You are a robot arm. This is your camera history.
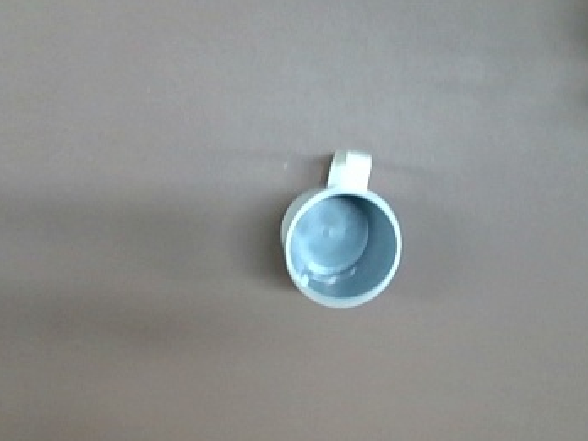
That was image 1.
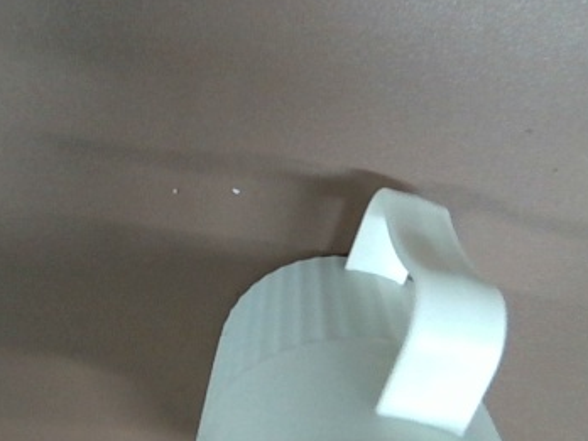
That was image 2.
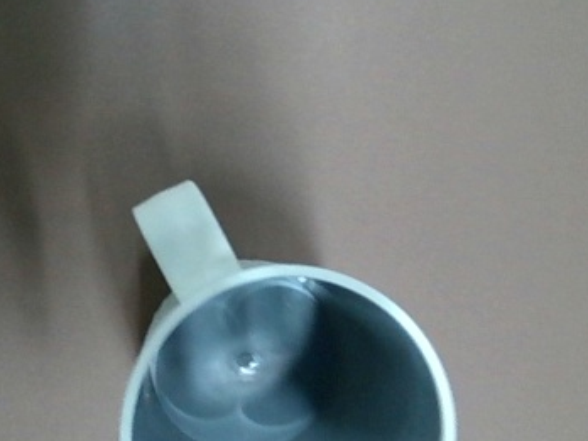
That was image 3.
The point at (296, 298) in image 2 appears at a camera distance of 186mm.
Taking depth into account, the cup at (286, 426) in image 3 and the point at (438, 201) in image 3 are 102mm apart.
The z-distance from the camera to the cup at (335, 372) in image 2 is 147mm.
